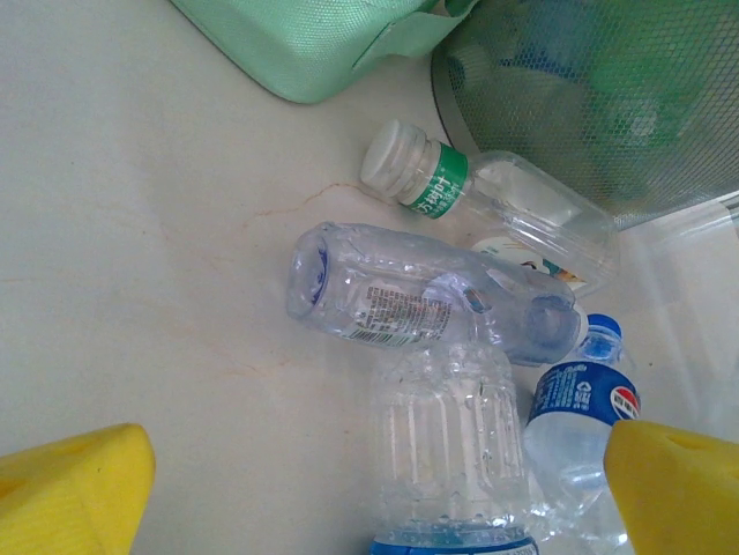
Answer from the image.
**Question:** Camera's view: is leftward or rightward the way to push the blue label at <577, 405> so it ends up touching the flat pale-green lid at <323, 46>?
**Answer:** Leftward

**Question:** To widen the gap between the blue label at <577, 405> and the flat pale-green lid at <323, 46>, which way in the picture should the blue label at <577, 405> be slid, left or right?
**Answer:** Right

